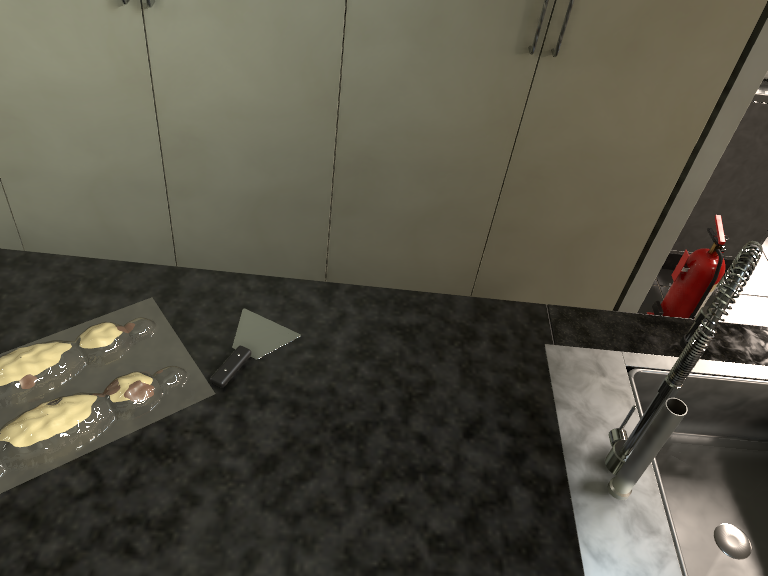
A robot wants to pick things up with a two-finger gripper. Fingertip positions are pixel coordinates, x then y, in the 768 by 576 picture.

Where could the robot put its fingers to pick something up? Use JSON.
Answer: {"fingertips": [[77, 340], [124, 340]]}

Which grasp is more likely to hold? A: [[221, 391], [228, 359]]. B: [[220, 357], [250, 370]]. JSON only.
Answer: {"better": "B", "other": "finger_hits_object"}

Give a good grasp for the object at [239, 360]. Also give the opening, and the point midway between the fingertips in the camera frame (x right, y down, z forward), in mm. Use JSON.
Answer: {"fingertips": [[218, 359], [246, 375]], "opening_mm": 70, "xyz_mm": [-304, 159, 1401]}

